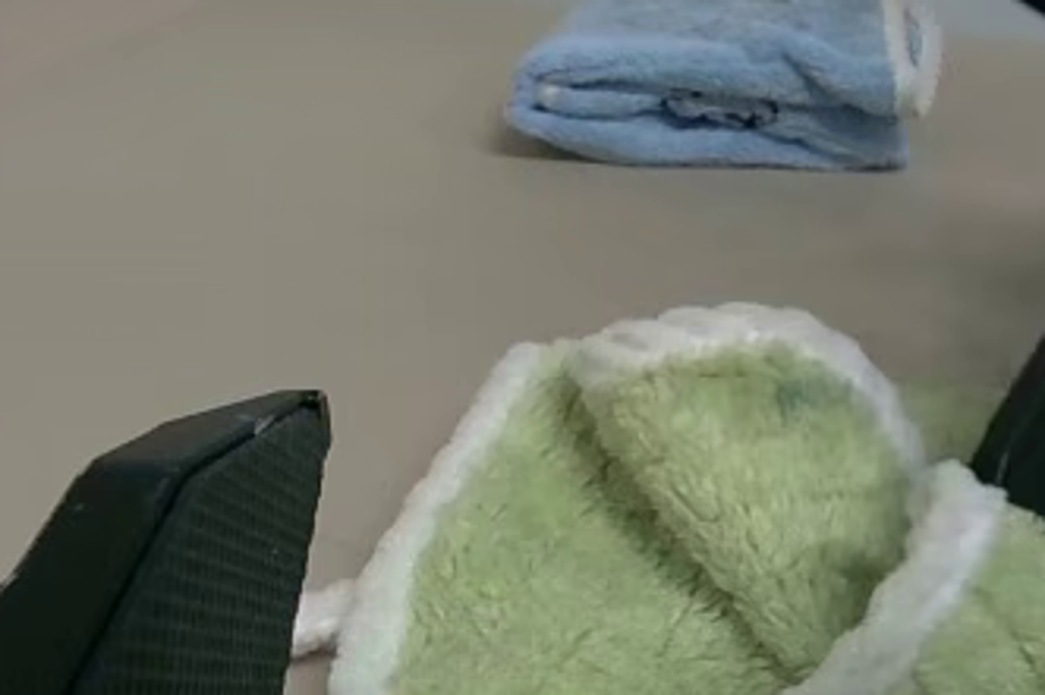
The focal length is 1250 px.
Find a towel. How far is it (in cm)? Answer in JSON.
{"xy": [728, 67], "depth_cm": 44.8}
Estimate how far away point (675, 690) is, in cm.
18.5
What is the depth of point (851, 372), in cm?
21.2
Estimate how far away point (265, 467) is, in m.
0.089
